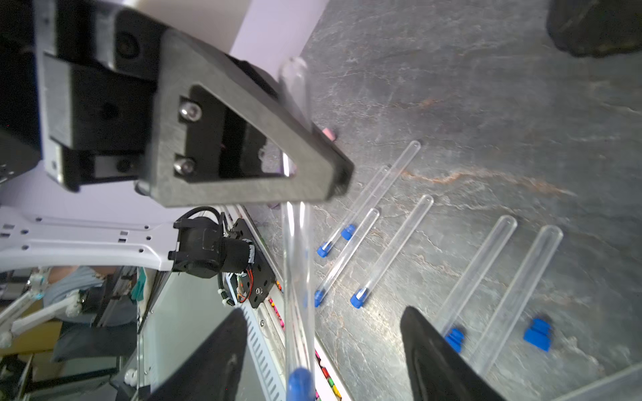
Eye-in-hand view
<question>Before grasping the blue stopper at pixel <299, 380>, does the gripper need to go left?
(A) No (B) Yes</question>
<answer>B</answer>
<question>Checking alignment with the test tube at pixel <389, 254>: does the arm go left or right?
(A) right (B) left</question>
<answer>A</answer>
<question>vertical gripper-frame offset to the blue stopper at pixel <299, 380>?
(A) down 2.7 centimeters (B) up 2.7 centimeters</question>
<answer>A</answer>
<question>Distance of the test tube at pixel <389, 254> from the lens?
(A) 19.0 centimeters (B) 8.5 centimeters (C) 28.4 centimeters (D) 12.7 centimeters</question>
<answer>C</answer>
<question>what depth is the blue stopper at pixel <299, 380> at
(A) 5.1 centimeters (B) 20.1 centimeters (C) 10.1 centimeters</question>
<answer>C</answer>
